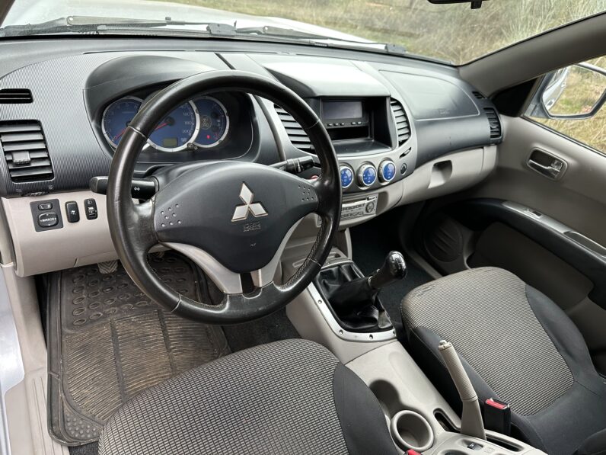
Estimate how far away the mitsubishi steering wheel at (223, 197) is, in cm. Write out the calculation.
Opposite edges: (223, 71), (223, 324)
True size ≈ 41.1 cm
Size in pixels = 324 − 71 = 253 px
Focal length ≈ 420 px
Distance from the camera = focal length × true size / size in pixels = 420 × 41.1 / 253 = 68.2 cm
